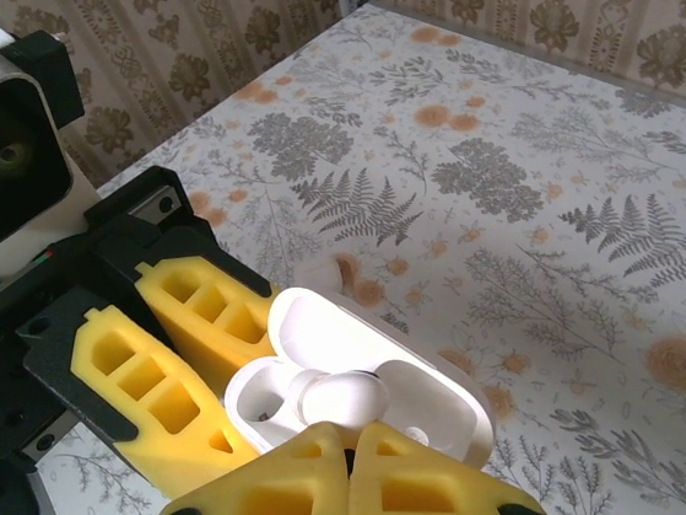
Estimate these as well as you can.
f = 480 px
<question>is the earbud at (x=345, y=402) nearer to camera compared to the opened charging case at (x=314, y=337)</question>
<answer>yes</answer>
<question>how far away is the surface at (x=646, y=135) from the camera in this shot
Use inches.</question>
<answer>19.6 in</answer>
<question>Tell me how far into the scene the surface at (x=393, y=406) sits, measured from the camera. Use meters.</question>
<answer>0.106 m</answer>
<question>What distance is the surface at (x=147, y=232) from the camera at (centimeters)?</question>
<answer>14.9 cm</answer>
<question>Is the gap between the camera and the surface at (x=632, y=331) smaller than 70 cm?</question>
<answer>yes</answer>
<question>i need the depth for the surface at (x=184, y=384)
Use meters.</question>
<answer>0.123 m</answer>
